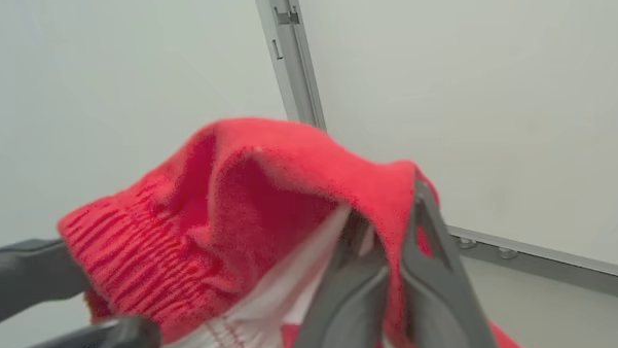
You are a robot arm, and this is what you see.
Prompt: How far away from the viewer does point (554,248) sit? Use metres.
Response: about 0.801 metres

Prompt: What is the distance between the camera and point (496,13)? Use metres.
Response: about 0.698 metres

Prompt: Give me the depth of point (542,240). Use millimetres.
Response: about 812 millimetres

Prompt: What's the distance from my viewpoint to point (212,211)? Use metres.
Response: about 0.129 metres

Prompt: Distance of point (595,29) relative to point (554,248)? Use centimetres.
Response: about 37.0 centimetres

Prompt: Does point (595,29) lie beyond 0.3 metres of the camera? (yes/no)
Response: yes

